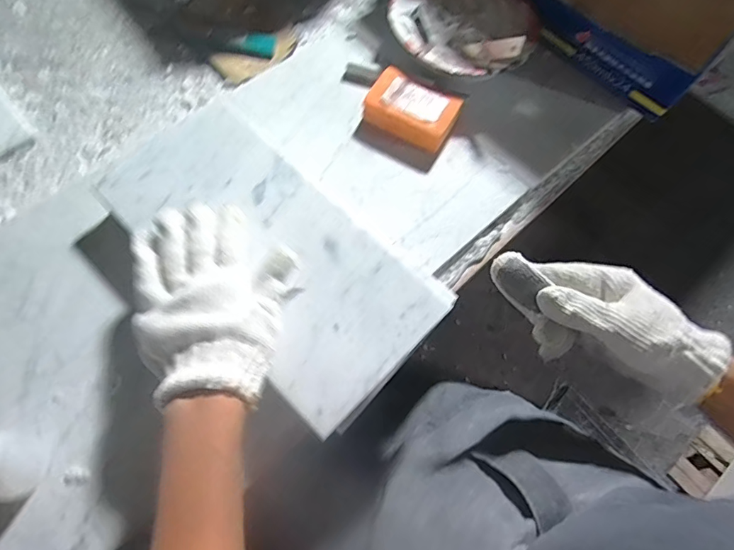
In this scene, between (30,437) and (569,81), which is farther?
(569,81)

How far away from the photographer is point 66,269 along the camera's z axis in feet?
1.411

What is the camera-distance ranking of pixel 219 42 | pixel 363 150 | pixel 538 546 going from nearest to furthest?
pixel 538 546, pixel 363 150, pixel 219 42

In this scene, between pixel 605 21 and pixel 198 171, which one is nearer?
pixel 198 171

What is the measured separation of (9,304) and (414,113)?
42.2 centimetres

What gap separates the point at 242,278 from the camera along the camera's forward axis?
35.3 centimetres

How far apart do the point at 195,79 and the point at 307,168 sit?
185 mm

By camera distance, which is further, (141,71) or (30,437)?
(141,71)

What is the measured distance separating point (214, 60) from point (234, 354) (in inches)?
15.52

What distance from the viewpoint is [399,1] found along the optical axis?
531mm

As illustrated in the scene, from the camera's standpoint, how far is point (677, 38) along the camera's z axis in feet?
1.639

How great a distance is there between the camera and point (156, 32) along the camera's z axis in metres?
0.576

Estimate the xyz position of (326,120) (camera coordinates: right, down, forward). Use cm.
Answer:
(-4.5, -17.1, 52.2)

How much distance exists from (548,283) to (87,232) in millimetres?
414

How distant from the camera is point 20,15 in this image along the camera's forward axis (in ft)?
1.872

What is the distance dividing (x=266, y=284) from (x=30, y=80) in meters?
0.412

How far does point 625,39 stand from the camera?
527 mm

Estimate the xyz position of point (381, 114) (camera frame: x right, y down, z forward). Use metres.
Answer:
(0.016, -0.172, 0.506)

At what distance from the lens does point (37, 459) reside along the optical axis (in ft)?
1.203

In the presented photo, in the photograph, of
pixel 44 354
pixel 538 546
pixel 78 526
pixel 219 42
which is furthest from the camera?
pixel 219 42

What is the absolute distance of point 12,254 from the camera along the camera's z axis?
430 millimetres

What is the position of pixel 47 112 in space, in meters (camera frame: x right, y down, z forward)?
(-0.348, -0.177, 0.514)

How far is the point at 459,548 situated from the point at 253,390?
17.6cm
